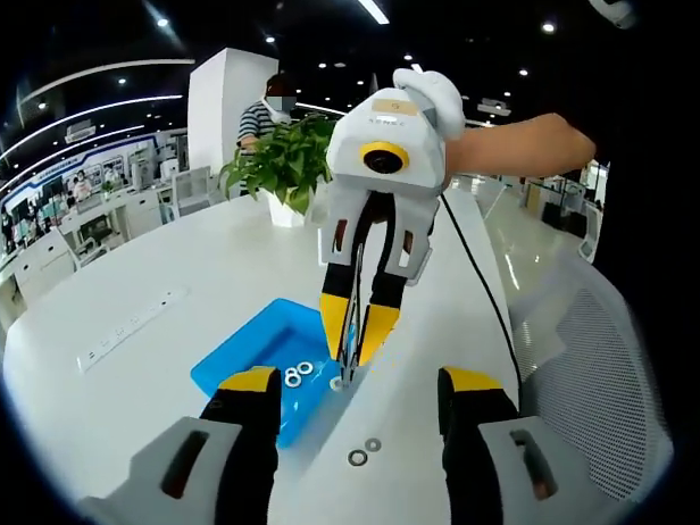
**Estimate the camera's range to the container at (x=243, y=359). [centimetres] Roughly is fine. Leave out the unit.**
26

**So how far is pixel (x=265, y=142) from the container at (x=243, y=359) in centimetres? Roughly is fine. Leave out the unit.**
58

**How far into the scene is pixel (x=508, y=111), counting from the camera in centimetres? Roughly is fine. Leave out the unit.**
384

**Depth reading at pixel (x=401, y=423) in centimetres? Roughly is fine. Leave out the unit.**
21

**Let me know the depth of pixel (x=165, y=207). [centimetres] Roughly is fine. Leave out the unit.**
194

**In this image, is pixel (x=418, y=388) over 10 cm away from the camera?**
yes

